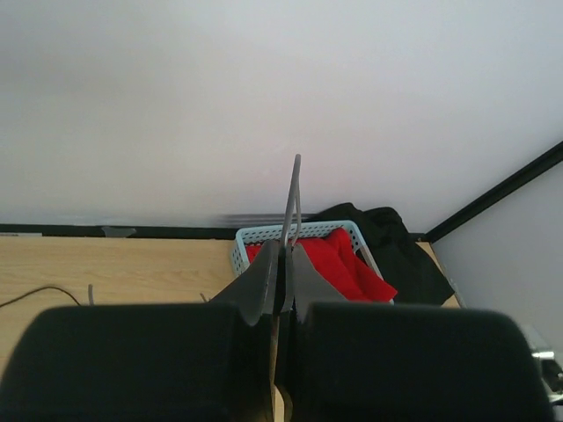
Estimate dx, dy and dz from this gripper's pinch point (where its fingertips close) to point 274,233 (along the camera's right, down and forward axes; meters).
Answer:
(-0.008, 0.025, 0.541)

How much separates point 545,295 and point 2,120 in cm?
107.7

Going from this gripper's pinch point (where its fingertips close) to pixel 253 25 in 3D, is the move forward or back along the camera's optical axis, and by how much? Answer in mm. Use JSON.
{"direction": "forward", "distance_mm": 225}

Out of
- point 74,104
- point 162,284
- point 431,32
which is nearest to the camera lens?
point 74,104

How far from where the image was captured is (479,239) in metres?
0.944

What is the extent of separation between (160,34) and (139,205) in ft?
1.062

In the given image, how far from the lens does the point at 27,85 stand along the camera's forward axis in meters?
0.373

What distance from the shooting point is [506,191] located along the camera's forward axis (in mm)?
878

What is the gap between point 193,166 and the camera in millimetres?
554

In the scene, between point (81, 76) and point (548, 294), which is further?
point (548, 294)

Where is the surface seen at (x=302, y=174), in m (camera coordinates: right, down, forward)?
(0.037, -0.070, 0.646)

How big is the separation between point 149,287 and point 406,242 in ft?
2.071

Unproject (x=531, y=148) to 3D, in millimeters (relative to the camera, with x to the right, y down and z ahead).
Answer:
(563, -144, 769)

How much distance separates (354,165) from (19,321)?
1.936 ft

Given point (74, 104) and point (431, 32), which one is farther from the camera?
point (431, 32)

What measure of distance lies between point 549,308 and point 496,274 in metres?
0.134

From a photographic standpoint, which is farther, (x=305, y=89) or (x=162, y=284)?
(x=162, y=284)

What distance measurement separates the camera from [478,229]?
948mm

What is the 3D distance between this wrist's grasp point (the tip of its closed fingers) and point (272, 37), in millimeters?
328

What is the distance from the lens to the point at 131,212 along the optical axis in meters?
0.615

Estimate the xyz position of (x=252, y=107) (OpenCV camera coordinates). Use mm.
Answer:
(-41, -145, 479)

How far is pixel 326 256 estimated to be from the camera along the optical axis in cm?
71.2

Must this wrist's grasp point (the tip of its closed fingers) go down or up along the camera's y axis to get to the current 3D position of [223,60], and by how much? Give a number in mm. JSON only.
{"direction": "up", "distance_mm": 197}

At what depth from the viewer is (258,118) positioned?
0.497 meters

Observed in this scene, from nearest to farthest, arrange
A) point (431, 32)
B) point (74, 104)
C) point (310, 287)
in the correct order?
point (310, 287), point (74, 104), point (431, 32)

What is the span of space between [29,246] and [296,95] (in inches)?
18.47

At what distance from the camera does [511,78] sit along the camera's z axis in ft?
1.812
